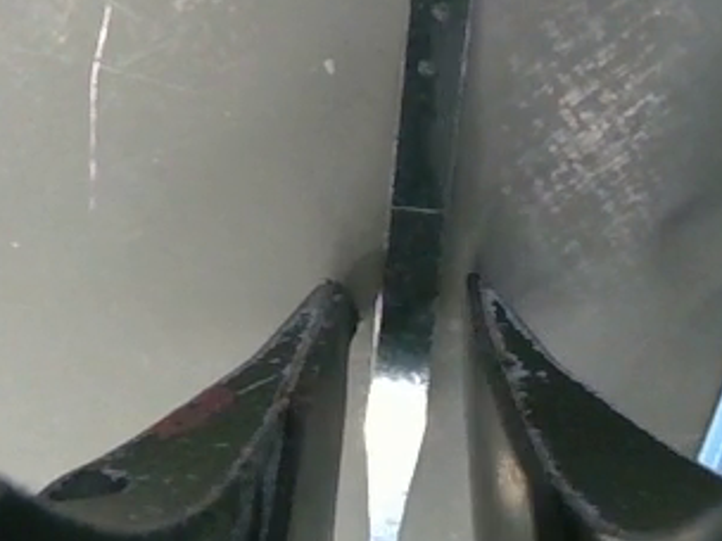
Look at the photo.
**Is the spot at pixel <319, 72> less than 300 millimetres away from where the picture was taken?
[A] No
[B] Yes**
[B]

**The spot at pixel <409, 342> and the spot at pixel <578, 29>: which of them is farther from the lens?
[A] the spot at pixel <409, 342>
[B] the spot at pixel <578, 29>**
[A]

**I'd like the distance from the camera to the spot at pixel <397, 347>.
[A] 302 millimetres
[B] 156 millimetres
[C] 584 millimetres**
[B]

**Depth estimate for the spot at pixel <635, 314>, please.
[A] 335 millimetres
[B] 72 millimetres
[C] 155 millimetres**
[C]

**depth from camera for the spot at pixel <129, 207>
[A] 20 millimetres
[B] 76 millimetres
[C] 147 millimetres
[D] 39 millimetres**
[C]

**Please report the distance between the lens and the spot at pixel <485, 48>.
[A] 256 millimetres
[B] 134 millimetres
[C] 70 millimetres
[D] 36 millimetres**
[B]

